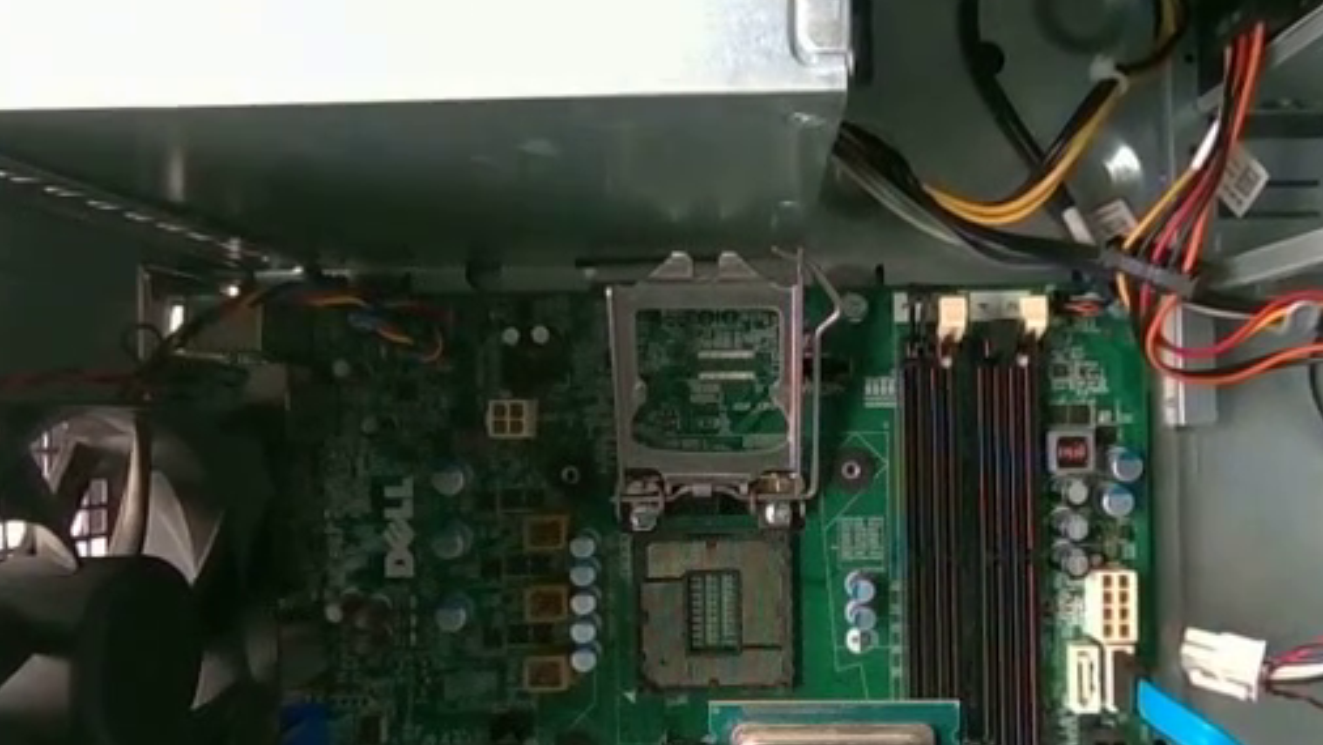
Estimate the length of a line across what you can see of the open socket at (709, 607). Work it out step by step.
Physical span ≈ 4.1 cm
Endpoints: (639, 607), (793, 607)
Apparent span = 793 - 639 = 154 px
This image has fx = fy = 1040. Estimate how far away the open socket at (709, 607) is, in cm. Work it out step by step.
Depth = focal length · physical span / apparent span = 1040 · 4.1 / 154 = 27.7 cm
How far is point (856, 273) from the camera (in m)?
0.290
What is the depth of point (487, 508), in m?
0.276
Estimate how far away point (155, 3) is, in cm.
13.8
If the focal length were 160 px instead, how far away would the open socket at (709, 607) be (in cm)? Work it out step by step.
Depth = focal length · physical span / apparent span = 160 · 4.1 / 154 = 4.3 cm
